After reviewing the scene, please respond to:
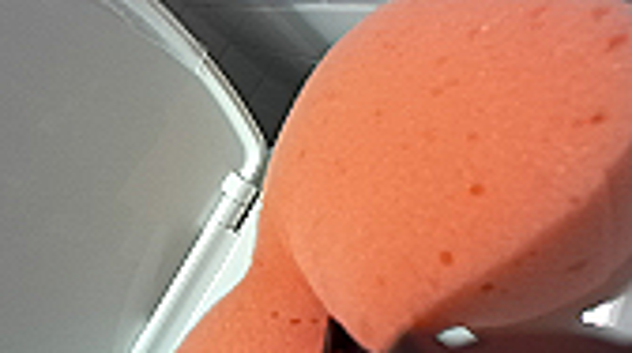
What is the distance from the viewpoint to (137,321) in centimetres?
28.5

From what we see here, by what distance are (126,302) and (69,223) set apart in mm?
83

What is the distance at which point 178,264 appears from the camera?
0.947 feet

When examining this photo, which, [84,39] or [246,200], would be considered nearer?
[84,39]

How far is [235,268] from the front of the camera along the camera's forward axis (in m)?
0.268

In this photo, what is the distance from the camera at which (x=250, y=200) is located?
0.282 m

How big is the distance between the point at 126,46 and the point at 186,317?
0.708 ft

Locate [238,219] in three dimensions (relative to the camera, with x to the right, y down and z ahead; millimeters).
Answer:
(-58, 34, 280)

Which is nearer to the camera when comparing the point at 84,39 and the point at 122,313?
the point at 84,39

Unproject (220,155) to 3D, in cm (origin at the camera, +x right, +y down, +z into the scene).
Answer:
(-7.4, -2.0, 28.0)

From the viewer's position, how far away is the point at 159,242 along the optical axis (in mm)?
278

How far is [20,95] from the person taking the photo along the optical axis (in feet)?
0.692

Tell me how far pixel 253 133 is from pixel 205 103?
45 mm

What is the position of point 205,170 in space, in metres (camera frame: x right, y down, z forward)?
(-0.086, -0.007, 0.278)

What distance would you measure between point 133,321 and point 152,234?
8.1 centimetres

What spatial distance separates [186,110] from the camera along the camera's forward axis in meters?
0.258

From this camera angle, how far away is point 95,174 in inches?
9.58

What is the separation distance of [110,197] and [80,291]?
8.1cm

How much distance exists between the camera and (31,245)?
23.6 centimetres

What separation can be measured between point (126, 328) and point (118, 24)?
244mm
